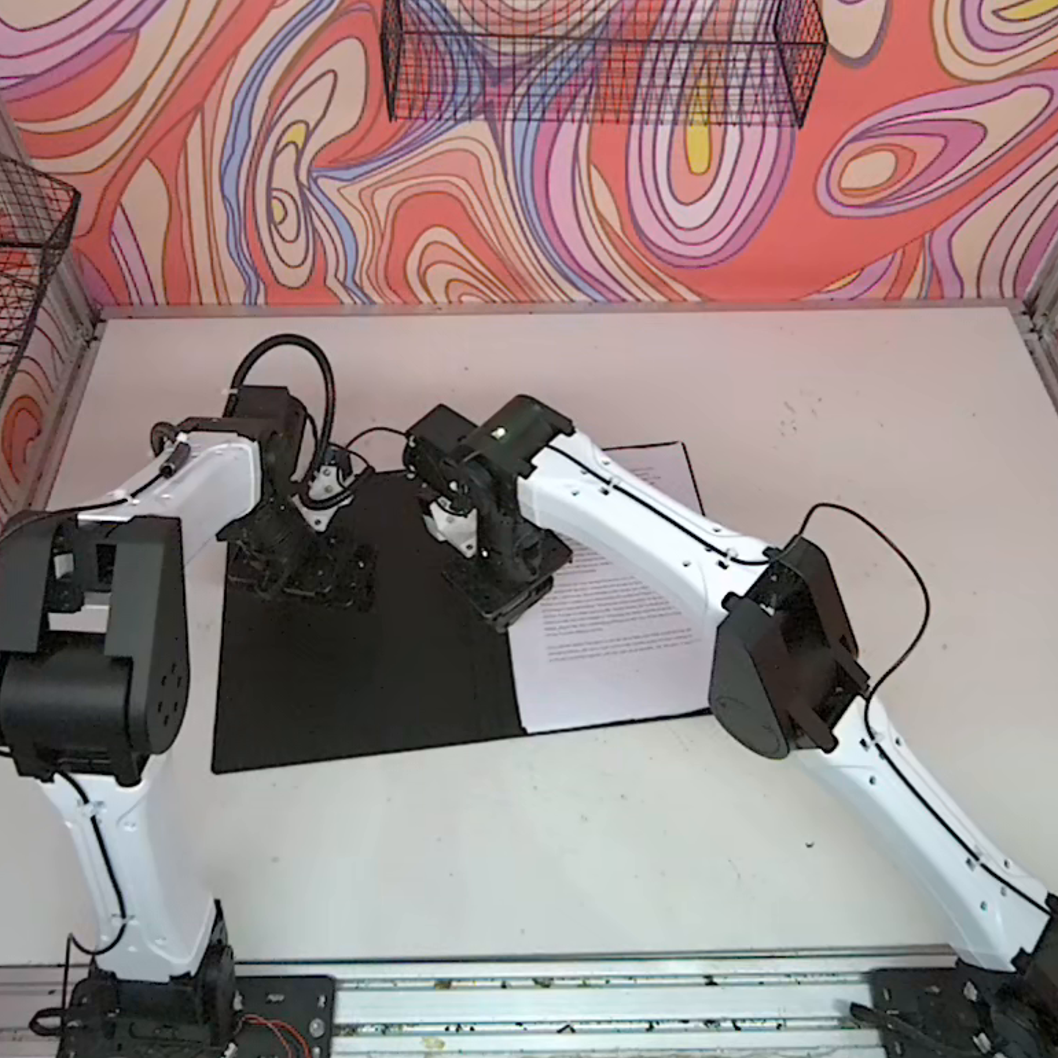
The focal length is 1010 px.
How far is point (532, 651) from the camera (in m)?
0.94
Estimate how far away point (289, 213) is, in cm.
117.8
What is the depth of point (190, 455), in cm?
66.7
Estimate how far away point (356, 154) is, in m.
1.12
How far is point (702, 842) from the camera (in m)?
0.84
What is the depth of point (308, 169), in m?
1.13
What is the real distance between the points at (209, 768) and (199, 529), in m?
0.34
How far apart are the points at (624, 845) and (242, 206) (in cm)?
79.3
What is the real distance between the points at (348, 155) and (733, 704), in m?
0.74
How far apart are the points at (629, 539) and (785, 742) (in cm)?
16.1
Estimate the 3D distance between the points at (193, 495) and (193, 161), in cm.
61.0
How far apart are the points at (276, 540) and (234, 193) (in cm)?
49.9
